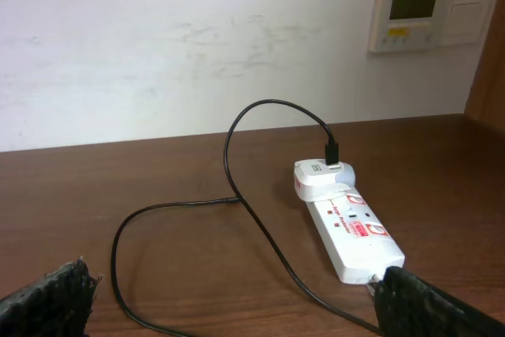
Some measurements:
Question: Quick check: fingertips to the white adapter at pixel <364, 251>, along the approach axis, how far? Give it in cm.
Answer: about 16.4 centimetres

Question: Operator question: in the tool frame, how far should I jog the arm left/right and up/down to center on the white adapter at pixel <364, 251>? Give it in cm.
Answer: 12.2 centimetres to the right, 12.6 centimetres down

